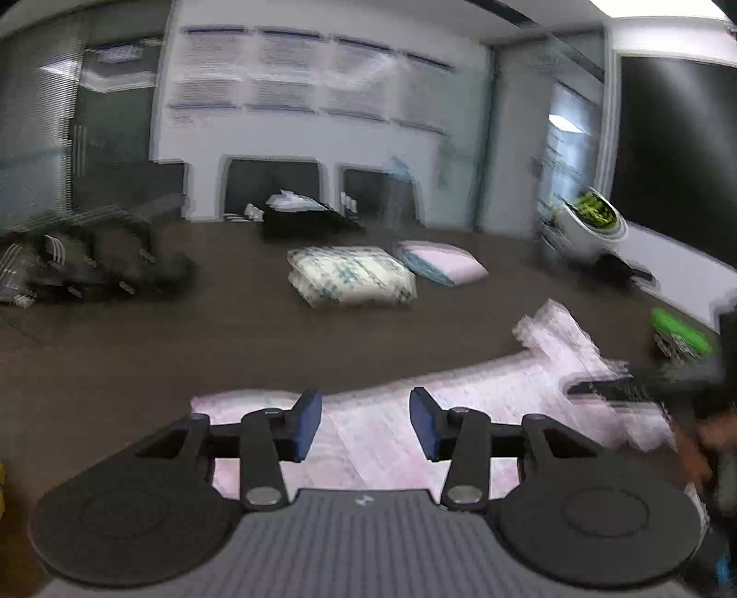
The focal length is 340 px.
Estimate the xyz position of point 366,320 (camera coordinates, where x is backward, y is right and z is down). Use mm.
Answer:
(-433, 0, 12)

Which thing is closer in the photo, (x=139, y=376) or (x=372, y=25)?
(x=139, y=376)

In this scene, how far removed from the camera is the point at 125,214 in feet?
1.216

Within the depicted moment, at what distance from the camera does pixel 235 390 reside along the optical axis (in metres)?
0.286

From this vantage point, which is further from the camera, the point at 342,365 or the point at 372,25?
the point at 372,25

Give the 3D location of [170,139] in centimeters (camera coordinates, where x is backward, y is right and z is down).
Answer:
(-232.2, -167.8, -147.5)

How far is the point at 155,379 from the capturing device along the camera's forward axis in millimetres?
279

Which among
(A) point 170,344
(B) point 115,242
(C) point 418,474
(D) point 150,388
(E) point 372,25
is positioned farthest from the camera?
(E) point 372,25

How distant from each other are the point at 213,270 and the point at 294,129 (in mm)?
2606

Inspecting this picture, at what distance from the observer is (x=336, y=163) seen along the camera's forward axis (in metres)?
2.884

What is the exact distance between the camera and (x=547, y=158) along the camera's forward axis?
3.269 meters

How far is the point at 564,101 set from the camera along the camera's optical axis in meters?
2.684

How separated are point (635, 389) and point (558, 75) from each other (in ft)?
11.584

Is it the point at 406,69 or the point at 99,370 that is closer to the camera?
the point at 99,370

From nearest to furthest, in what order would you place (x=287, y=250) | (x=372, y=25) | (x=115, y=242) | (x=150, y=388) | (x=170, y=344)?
(x=150, y=388) → (x=170, y=344) → (x=115, y=242) → (x=287, y=250) → (x=372, y=25)

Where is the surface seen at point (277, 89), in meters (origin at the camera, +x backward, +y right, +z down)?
(-2.438, -0.761, -1.912)

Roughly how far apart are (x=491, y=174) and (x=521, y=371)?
11.710ft

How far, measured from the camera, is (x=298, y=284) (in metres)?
0.490

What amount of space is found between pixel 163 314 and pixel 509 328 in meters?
0.465

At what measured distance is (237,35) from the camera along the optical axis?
6.848 feet

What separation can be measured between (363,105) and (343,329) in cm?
298.4

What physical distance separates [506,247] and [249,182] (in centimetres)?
108.1

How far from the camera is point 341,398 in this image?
290 mm
